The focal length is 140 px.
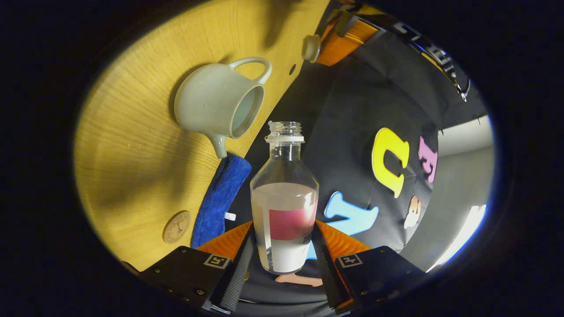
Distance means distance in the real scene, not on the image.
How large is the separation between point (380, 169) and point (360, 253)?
0.581 m

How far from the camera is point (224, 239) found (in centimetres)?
9.3

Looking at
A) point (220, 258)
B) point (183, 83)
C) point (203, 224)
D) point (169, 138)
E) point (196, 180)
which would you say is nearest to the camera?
point (220, 258)

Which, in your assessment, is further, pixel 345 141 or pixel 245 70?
pixel 345 141

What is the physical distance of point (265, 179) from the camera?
0.104 meters

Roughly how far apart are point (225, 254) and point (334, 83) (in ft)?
2.302

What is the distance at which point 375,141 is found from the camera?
51.2 cm

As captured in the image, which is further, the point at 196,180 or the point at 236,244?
the point at 196,180

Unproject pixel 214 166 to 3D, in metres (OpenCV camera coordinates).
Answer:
(-0.155, 0.012, 0.292)

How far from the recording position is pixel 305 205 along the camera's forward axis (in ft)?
0.324

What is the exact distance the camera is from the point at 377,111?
20.80 inches

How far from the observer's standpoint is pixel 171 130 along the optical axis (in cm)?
12.4

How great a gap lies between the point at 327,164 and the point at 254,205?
0.429m

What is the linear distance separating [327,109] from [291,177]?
52.7 centimetres

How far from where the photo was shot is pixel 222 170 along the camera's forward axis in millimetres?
302

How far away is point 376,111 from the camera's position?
52.8cm

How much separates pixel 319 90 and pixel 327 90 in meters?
0.040

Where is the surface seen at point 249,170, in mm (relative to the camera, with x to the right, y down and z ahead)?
(-111, 32, 450)

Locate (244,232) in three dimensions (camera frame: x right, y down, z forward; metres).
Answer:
(-0.035, 0.073, 0.110)

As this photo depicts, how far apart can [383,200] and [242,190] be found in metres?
0.613

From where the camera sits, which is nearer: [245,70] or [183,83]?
[183,83]

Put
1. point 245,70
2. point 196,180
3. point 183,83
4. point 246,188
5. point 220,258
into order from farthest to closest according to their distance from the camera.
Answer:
point 246,188 > point 196,180 > point 245,70 > point 183,83 > point 220,258

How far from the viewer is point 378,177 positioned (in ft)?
1.624
